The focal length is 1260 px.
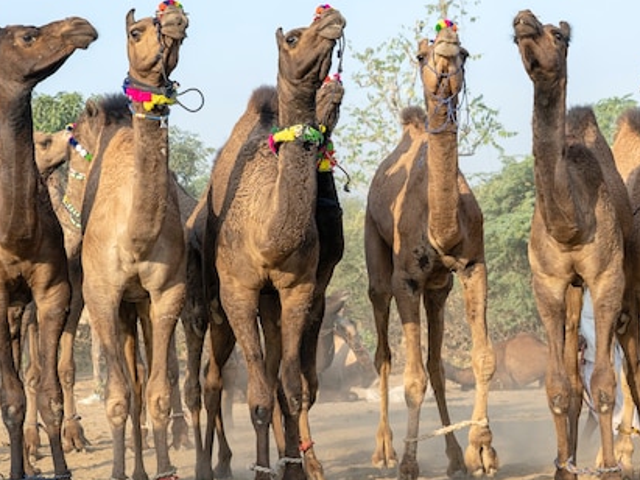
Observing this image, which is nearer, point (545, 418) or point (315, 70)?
point (315, 70)

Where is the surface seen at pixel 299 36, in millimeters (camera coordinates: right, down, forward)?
(-129, -1304, 8092)

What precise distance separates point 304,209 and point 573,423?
2.35 m

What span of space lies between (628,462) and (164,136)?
166 inches

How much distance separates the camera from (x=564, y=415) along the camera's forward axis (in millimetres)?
8282

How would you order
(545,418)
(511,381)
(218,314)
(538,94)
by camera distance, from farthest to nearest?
1. (511,381)
2. (545,418)
3. (218,314)
4. (538,94)

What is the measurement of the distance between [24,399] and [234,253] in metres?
1.71

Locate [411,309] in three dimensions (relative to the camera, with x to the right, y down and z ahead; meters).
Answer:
(0.68, 0.51, 9.29)

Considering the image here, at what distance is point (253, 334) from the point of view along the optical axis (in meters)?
8.28

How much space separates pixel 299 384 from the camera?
27.3 feet

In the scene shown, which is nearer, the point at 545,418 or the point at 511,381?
the point at 545,418

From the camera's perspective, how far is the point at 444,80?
8.66 m

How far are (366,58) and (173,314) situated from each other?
18081 mm

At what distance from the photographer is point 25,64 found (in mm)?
8111

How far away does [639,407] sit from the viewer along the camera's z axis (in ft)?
30.4

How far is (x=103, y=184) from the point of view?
8786 mm

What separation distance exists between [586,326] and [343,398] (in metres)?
7.75

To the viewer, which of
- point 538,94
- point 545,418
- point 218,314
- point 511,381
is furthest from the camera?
point 511,381

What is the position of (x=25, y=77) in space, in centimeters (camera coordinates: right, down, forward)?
(-188, -104, 815)

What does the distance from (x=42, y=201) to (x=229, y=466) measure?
9.62ft

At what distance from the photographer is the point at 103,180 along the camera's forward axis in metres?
8.83

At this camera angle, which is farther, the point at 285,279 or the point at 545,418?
the point at 545,418

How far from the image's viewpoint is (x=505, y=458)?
11153 millimetres
